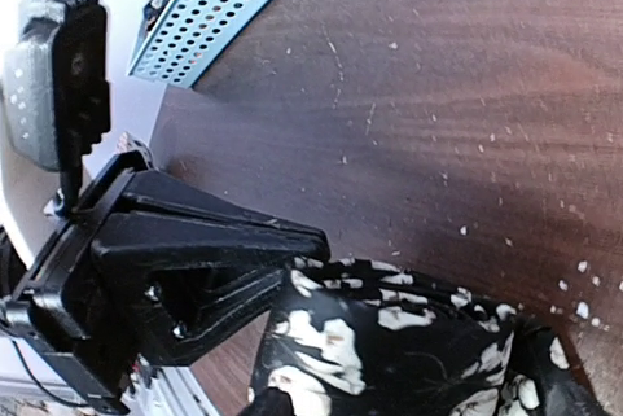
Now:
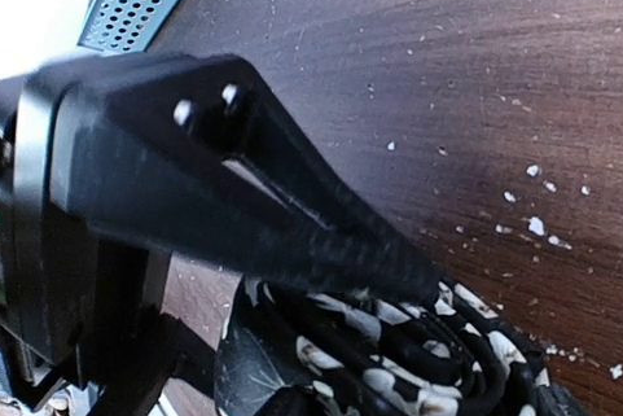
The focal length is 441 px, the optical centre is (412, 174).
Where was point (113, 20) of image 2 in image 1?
[166, 54]
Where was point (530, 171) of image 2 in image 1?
[580, 267]
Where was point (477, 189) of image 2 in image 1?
[537, 277]
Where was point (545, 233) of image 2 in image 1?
[589, 316]
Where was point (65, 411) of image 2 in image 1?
out of view
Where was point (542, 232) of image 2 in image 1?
[586, 315]
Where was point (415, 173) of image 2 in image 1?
[484, 256]
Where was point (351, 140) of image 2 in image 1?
[426, 219]
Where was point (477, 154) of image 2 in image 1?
[538, 248]
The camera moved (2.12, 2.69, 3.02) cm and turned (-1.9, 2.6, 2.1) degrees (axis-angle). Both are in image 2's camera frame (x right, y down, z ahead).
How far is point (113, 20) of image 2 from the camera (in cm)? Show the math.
Same point in image 1: (166, 54)
Lens distortion: too large to triangulate
Depth ≈ 36.0 cm
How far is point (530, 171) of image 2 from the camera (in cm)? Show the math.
Same point in image 1: (580, 267)
Lens distortion: too large to triangulate
Depth ≈ 12.0 cm
